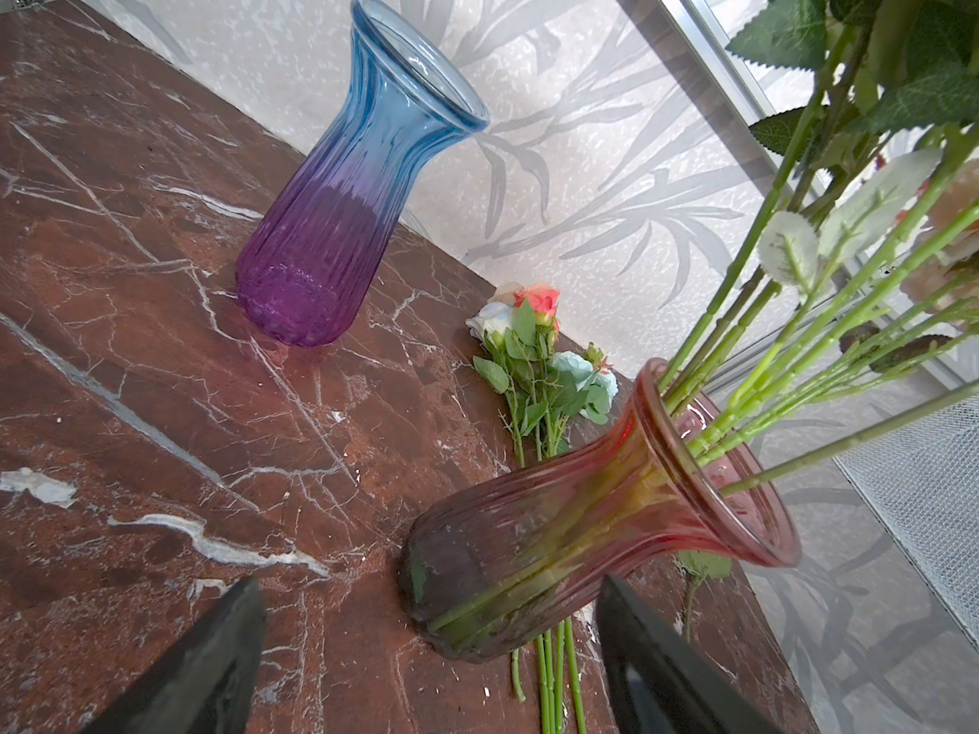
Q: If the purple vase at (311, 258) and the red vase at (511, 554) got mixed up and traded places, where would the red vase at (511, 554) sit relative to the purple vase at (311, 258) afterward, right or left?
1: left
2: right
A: 1
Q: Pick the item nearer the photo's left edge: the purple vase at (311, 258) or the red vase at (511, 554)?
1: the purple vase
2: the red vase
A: 1
